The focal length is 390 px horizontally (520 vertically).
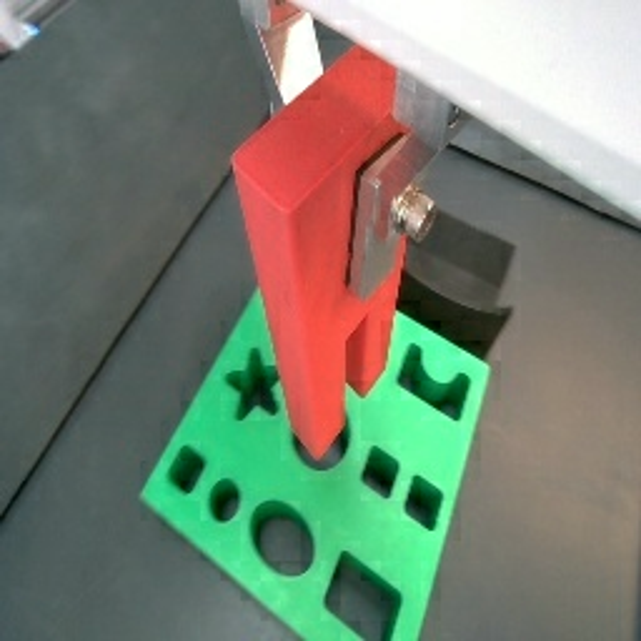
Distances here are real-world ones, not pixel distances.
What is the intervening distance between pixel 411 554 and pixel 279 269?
244 millimetres

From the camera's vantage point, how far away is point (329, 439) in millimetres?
230

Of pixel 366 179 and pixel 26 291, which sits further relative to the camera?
pixel 26 291

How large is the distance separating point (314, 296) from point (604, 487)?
1.237 ft

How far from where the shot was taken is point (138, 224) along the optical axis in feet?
1.46

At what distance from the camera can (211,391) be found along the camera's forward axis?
1.171ft

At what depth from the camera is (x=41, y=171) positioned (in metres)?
0.37

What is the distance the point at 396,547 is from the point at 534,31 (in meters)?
0.29

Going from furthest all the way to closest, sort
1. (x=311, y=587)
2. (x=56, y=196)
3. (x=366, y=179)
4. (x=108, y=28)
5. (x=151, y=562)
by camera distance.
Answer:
(x=108, y=28)
(x=56, y=196)
(x=151, y=562)
(x=311, y=587)
(x=366, y=179)

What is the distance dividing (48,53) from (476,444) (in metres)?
0.51

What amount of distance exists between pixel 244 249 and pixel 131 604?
30.1 cm

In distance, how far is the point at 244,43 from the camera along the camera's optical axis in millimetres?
542

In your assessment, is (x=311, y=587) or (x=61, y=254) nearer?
(x=311, y=587)

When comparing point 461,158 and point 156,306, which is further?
point 461,158

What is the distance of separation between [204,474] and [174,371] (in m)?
0.12

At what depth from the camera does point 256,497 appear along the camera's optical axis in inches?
12.62

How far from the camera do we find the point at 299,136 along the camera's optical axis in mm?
118

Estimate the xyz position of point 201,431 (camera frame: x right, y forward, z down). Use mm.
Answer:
(-97, 342, 71)

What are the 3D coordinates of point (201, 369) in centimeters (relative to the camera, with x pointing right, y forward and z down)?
(-11.9, 42.0, 3.7)

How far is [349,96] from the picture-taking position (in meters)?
0.12

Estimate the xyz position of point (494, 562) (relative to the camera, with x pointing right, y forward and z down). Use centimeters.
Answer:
(16.0, 34.3, 15.8)

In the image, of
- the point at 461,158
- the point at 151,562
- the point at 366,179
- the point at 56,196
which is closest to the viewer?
the point at 366,179

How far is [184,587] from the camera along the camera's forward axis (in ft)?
1.11
